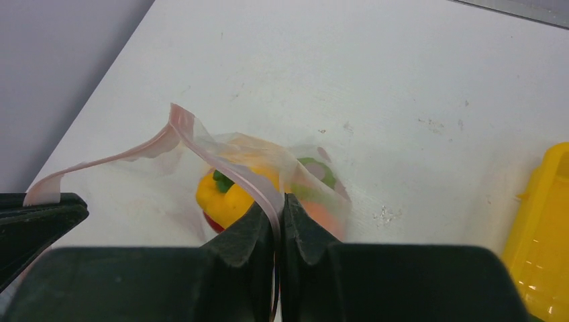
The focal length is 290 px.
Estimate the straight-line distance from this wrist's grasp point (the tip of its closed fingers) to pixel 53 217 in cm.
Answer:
12.4

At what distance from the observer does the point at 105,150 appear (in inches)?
20.70

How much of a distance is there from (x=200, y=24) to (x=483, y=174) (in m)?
0.533

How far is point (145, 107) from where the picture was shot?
1.745ft

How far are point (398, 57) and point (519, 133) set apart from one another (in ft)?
0.640

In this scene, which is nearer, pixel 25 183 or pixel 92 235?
pixel 92 235

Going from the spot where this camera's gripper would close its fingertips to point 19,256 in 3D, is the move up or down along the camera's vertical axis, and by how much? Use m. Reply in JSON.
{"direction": "down", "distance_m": 0.033}

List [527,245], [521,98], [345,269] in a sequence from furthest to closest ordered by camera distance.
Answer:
[521,98], [527,245], [345,269]

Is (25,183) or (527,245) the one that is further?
(25,183)

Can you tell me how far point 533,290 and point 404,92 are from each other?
0.953ft

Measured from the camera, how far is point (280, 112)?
46.8 centimetres

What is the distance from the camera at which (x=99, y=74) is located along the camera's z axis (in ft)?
1.932

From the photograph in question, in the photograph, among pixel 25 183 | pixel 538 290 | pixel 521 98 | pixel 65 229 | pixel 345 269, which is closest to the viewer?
pixel 345 269

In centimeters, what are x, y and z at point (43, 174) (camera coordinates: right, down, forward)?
(-45.2, 2.7, 54.5)

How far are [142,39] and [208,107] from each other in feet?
0.744

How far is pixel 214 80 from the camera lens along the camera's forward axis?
51.3 centimetres

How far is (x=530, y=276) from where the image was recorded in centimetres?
33.7

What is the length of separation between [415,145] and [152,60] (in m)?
0.492

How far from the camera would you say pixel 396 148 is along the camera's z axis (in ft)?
1.355

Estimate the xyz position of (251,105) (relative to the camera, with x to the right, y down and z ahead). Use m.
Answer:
(-0.050, -0.091, 0.483)

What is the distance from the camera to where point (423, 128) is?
41.2 centimetres

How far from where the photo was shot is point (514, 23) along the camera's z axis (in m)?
0.422

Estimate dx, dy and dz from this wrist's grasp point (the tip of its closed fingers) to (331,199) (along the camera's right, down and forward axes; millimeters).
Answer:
(70, 36, 254)

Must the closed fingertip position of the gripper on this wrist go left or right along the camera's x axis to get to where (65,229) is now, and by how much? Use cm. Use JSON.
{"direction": "left", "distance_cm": 12.2}

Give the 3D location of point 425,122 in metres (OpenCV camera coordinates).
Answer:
(0.204, -0.054, 0.414)

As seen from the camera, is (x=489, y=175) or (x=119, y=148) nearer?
(x=489, y=175)

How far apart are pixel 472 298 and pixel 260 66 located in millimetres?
504
